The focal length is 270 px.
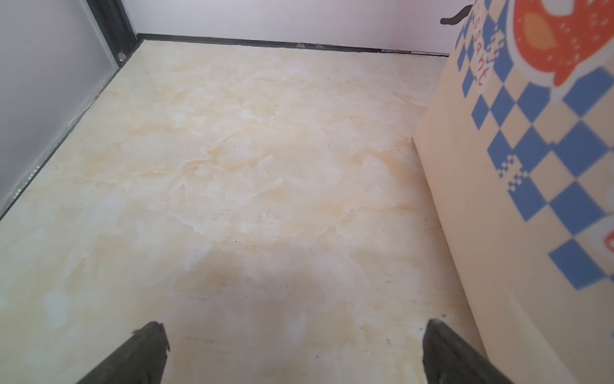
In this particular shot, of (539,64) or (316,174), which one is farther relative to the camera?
(316,174)

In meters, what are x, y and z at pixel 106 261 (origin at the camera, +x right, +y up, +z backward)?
(-0.140, -0.045, -0.178)

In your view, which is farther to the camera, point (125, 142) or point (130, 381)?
point (125, 142)

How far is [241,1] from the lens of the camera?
355mm

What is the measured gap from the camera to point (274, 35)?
1.272 ft

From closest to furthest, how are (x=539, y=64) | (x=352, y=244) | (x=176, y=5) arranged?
(x=539, y=64), (x=352, y=244), (x=176, y=5)

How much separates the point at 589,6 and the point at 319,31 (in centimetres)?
33.3

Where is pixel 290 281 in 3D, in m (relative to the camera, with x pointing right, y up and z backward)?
(-0.012, -0.056, -0.181)

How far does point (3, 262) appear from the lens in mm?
172

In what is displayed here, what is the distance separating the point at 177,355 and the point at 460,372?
0.477 feet

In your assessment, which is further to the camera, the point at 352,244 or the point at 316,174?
the point at 316,174

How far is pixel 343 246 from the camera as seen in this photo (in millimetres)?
198

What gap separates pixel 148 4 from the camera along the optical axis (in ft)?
1.168

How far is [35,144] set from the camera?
275 millimetres

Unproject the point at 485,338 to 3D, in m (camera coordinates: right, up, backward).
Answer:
(0.102, -0.079, -0.161)

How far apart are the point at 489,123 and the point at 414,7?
0.954 feet

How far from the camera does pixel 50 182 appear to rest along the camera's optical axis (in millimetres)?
210

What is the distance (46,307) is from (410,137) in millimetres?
312

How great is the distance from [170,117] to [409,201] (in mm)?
242

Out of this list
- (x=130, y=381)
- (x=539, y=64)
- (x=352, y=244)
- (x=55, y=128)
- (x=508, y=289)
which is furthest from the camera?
(x=55, y=128)

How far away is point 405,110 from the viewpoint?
29.2cm

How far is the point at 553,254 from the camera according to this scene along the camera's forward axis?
0.118 m

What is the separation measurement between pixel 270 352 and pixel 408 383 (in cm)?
7.9
